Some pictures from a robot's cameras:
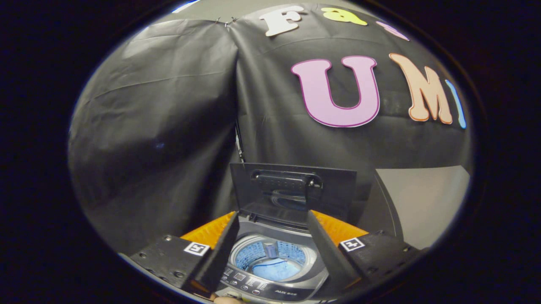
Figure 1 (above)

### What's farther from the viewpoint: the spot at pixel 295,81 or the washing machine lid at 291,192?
The spot at pixel 295,81

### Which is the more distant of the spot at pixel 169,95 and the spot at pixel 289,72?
The spot at pixel 289,72

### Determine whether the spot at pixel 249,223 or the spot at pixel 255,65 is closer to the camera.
The spot at pixel 249,223

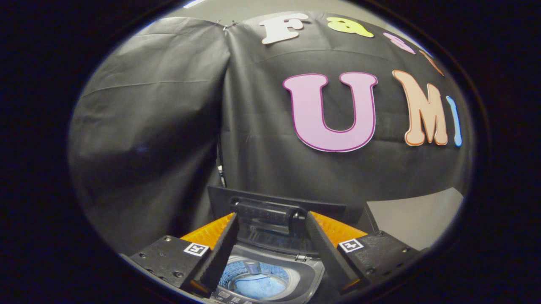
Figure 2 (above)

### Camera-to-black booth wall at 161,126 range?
29.8 centimetres

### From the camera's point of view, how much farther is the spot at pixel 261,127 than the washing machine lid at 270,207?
21.7 centimetres

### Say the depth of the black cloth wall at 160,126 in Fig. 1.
31.0 centimetres

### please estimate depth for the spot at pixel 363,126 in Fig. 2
35.2 centimetres

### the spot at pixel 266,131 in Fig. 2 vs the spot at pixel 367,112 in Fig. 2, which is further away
The spot at pixel 266,131 in Fig. 2

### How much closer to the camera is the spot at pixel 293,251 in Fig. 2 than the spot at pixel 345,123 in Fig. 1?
14.1 centimetres

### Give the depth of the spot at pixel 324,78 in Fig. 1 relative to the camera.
38.3 centimetres

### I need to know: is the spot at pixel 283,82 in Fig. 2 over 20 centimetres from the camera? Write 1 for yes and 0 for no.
1

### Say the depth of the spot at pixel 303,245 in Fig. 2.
26.9 centimetres

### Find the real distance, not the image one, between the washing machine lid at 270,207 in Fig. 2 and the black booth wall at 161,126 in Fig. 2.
39.7 centimetres

